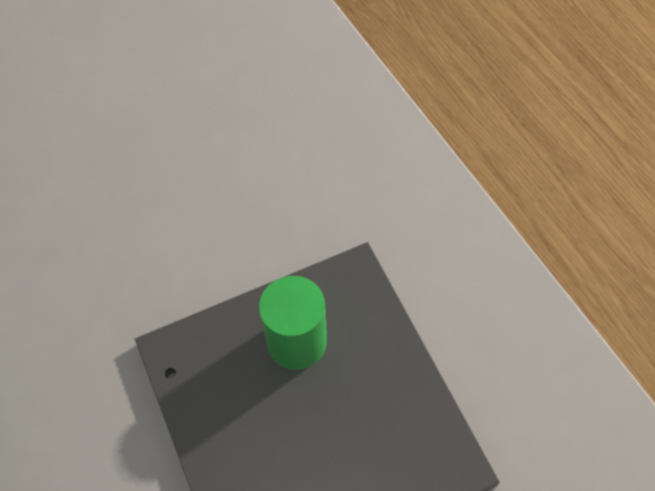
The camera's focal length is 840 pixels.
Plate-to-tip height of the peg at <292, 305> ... 0.048 m
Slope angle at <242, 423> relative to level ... 0°
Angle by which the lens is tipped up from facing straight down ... 28°
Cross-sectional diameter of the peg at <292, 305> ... 0.033 m
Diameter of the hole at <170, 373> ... 0.007 m
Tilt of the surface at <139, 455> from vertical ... 90°
